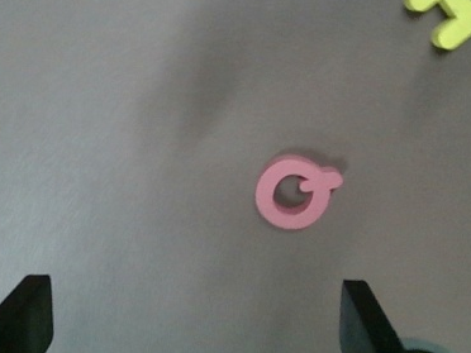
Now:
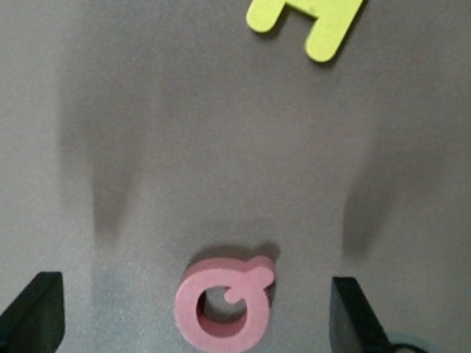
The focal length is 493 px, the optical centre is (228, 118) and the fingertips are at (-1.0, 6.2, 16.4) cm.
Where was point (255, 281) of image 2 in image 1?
[327, 181]
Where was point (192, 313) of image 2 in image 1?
[271, 189]
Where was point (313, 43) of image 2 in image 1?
[443, 33]
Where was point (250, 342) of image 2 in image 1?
[304, 223]
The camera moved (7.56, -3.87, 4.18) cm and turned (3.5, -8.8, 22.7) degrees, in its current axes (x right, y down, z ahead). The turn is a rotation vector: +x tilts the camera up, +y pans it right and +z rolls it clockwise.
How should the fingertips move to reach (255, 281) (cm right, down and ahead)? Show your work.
In image 1: (327, 181)
Lens distortion: small
Without the rotation = (327, 181) rotated by (-3.5, 8.8, -22.7) degrees = (432, 154)
Parallax in x = 432 - 255 = 177 px
Pixels from centre = 432 - 228 = 204 px
Depth = (focal length · move right - pixels from centre · move ahead) / parallax = (493 · 7.56 - 204 · 4.18) / 177 = (3727.08 - 852.72) / 177 = 2874.36 / 177 = 16.2 cm
Right of the camera = (x - centre x) · depth / focal length = (255 - 228) · 16.2 / 493 = 0.9 cm
Down from the camera = (y - centre y) · depth / focal length = (281 - 118) · 16.2 / 493 = 5.4 cm
From the fingertips = (right, down, depth) - fingertips = (0.9, 5.4, 16.2) - (-1.0, 6.2, 16.4) = (1.9, -0.8, -0.2) cm
Between the fingers? yes
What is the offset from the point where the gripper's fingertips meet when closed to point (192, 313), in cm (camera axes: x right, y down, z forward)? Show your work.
In image 1: (271, 189)
Lens distortion: small
Without the rotation = (271, 189) rotated by (-3.5, 8.8, -22.7) degrees = (379, 184)
Parallax in x = 379 - 192 = 187 px
Pixels from centre = 379 - 228 = 151 px
Depth = (focal length · move right - pixels from centre · move ahead) / parallax = (493 · 7.56 - 151 · 4.18) / 187 = (3727.08 - 631.18) / 187 = 3095.9 / 187 = 16.6 cm
Right of the camera = (x - centre x) · depth / focal length = (192 - 228) · 16.6 / 493 = -1.2 cm
Down from the camera = (y - centre y) · depth / focal length = (313 - 118) · 16.6 / 493 = 6.6 cm
From the fingertips = (right, down, depth) - fingertips = (-1.2, 6.6, 16.6) - (-1.0, 6.2, 16.4) = (-0.2, 0.4, 0.2) cm
Between the fingers? yes
